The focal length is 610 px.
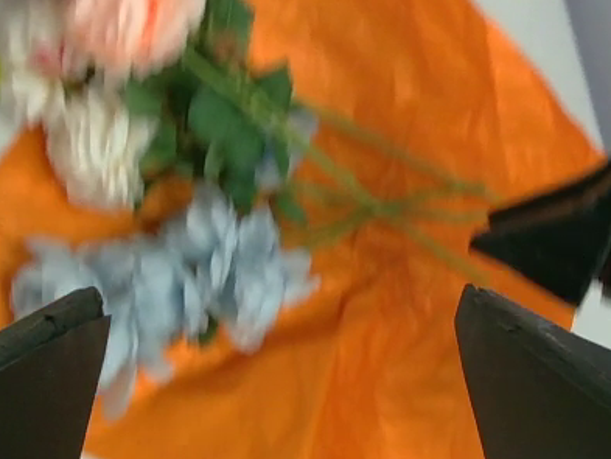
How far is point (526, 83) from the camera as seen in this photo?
2.218 ft

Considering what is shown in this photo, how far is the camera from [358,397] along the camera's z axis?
1.498ft

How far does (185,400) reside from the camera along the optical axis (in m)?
0.378

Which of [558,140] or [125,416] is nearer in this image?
[125,416]

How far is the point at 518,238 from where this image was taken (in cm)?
39.2

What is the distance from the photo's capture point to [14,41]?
31.6 cm

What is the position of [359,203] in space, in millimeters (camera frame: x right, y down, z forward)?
(43, -20, 502)

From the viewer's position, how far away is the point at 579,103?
2.659 feet

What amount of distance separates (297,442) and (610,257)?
21.9cm

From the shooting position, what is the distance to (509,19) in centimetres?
74.0

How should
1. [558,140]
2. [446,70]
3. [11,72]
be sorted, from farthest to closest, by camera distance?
[558,140] > [446,70] > [11,72]

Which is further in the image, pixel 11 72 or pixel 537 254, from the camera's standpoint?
pixel 537 254

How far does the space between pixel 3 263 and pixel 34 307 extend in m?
0.039

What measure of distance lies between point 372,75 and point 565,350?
18.18 inches

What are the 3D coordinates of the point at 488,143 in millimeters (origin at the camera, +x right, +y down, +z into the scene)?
(188, -87, 638)

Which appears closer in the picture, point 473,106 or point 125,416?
point 125,416

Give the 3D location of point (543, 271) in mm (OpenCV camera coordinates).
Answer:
(149, 27, 390)

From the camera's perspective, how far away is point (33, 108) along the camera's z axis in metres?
0.331

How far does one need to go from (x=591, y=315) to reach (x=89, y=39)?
0.634m

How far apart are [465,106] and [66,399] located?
56.2cm

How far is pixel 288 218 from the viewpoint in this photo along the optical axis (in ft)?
1.481

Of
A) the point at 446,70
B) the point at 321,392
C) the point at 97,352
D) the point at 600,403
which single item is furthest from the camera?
the point at 446,70

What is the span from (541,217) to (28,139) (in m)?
0.316
